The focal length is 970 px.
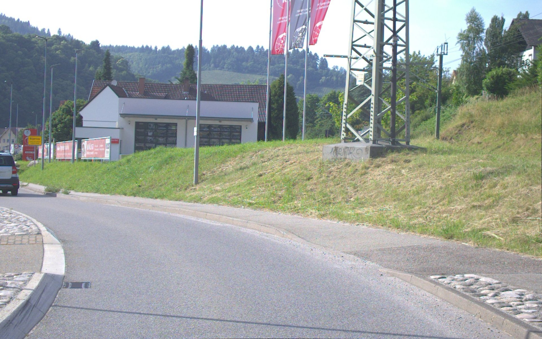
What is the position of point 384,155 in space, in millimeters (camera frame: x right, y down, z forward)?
(2899, -265, 24234)

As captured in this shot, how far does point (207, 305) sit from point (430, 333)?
232cm

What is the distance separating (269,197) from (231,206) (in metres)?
1.15

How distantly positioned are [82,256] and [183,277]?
9.09ft

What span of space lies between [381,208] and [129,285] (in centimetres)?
980

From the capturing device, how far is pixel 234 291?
33.6 feet

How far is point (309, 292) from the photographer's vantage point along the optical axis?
1014cm

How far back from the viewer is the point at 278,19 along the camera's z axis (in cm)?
4003

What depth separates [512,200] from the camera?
1656cm

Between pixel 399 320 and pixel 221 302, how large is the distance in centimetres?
190

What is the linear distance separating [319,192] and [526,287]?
13.6m

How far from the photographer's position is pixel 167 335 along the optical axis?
25.5 ft

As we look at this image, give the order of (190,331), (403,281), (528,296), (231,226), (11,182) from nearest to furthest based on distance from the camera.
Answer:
1. (190,331)
2. (528,296)
3. (403,281)
4. (231,226)
5. (11,182)

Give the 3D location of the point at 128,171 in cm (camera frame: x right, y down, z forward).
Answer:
(-547, 19, 3750)

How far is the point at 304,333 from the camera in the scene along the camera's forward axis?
7896 mm

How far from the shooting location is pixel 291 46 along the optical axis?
4117 cm

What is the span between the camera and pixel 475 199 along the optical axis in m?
17.8

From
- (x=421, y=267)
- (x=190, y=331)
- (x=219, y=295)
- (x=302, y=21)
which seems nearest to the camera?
(x=190, y=331)

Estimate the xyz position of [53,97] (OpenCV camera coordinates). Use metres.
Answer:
(-12.73, -4.04, 57.13)

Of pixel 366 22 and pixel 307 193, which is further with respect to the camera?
pixel 366 22

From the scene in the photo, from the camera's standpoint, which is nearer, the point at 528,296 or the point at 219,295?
the point at 528,296

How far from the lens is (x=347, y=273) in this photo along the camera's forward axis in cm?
1183

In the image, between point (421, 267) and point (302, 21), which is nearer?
point (421, 267)
